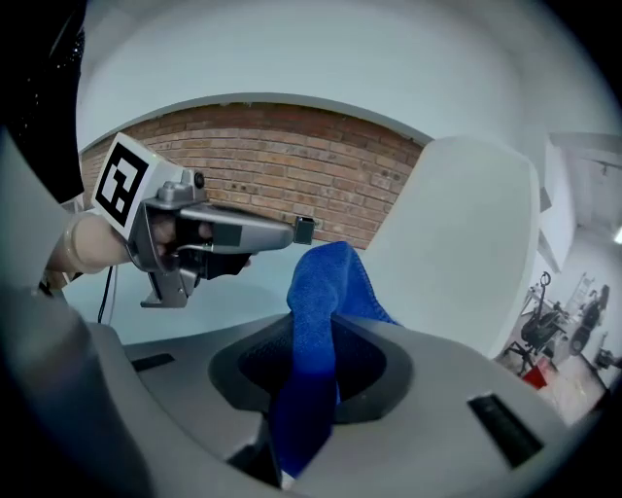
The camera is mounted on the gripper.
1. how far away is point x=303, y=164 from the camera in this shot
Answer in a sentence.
Point x=303, y=164 sits about 703 millimeters away.
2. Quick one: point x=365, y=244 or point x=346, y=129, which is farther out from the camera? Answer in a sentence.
Point x=365, y=244 is further.
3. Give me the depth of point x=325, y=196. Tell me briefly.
756 millimeters.
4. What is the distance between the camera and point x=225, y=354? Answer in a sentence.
The camera is 49 millimeters from point x=225, y=354.
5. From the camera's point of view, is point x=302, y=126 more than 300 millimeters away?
yes
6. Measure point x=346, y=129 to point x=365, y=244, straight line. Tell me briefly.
~637 millimeters
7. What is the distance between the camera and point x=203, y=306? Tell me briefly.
296 millimeters or so.
